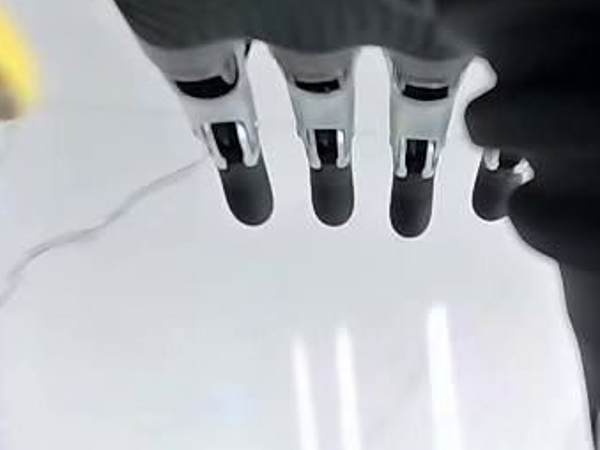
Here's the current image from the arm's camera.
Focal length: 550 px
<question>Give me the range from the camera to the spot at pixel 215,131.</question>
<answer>~0.151 metres.</answer>
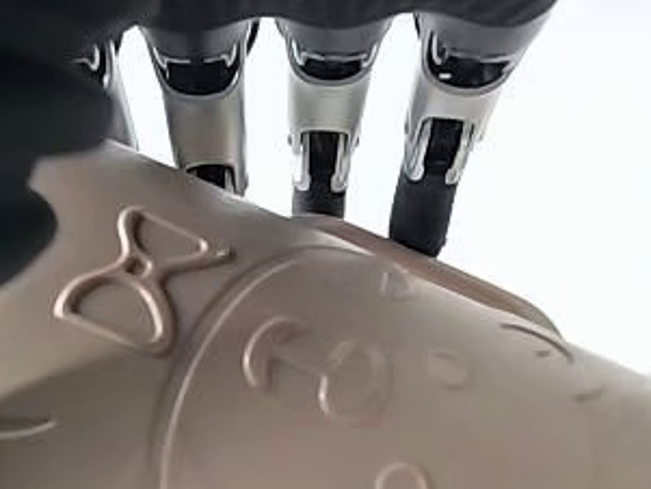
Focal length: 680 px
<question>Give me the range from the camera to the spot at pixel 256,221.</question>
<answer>~0.105 metres.</answer>
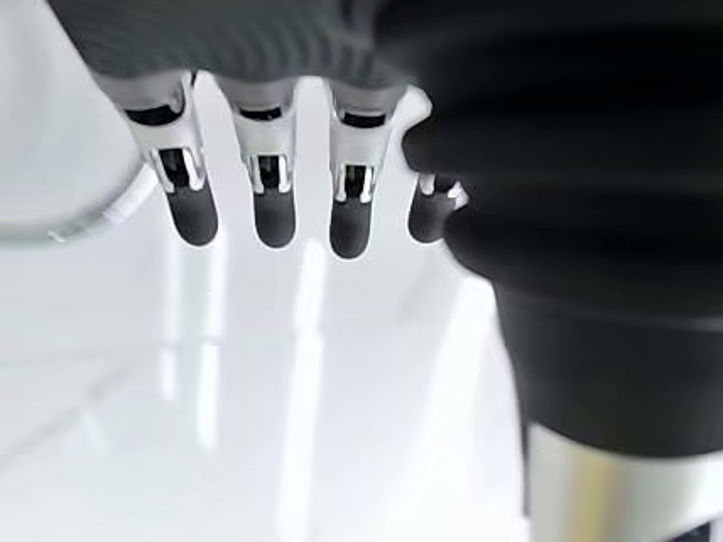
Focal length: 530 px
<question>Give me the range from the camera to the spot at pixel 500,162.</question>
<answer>~0.059 metres.</answer>
